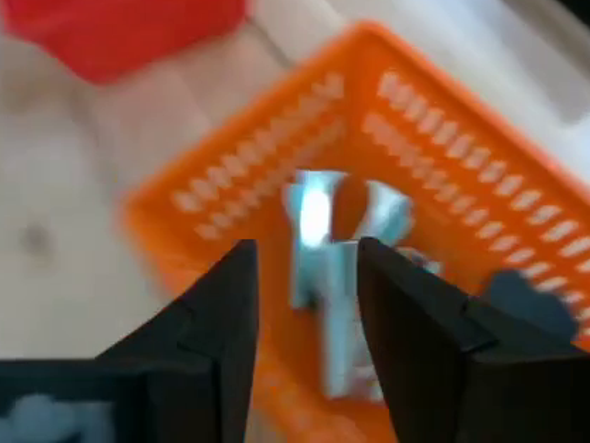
distance camera the orange basket at (488, 203)
Use centimetres. Leave out the unit. Answer: 17.0
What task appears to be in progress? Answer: Picking up or placing an item in a container.
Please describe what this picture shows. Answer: A blurry close-up shows dark gripper fingers positioned over an orange plastic basket with slotted sides, which holds pale blue and dark items, while a red item lies nearby on a light surface.
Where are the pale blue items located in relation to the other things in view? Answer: The pale blue items are inside the orange basket.
